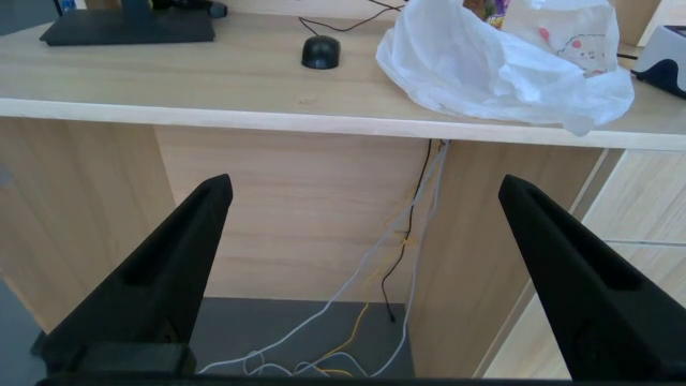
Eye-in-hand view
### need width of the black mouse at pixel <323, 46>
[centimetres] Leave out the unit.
4.9

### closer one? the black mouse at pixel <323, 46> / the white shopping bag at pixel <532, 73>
white shopping bag

